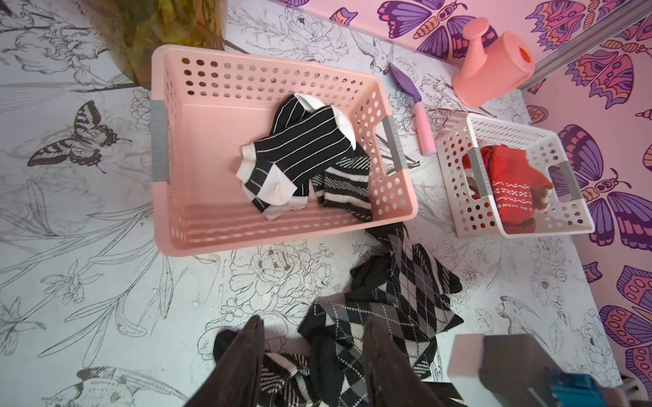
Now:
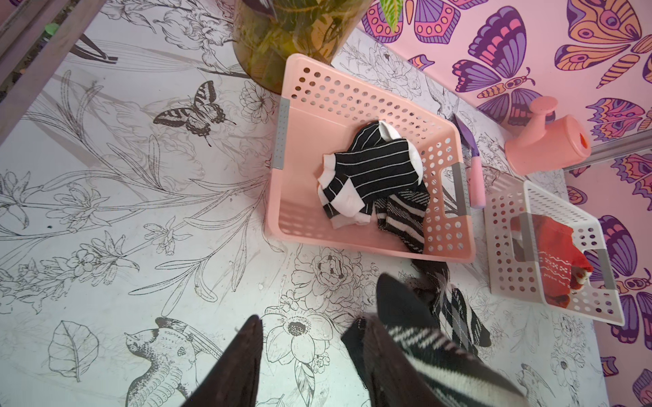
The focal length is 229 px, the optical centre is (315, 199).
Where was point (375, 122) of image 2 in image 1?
[291, 96]
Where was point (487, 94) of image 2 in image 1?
[422, 33]
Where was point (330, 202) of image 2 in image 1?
[257, 196]
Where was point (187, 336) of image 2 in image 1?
[118, 379]
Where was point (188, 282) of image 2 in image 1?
[108, 323]
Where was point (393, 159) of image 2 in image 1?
[319, 131]
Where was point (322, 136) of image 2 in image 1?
[237, 127]
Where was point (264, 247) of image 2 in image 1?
[191, 263]
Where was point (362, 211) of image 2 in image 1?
[296, 194]
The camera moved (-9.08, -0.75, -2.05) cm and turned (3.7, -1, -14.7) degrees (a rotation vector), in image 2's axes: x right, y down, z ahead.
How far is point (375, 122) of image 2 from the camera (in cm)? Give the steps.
Match in image 1: (291, 96)
Lens distortion: small, but non-square pixels can throw off triangulation
Depth by eye ≈ 36.1 cm
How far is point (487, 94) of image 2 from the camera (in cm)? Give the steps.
Match in image 1: (422, 33)
Lens distortion: small, but non-square pixels can throw off triangulation
Depth by eye ≈ 58.0 cm
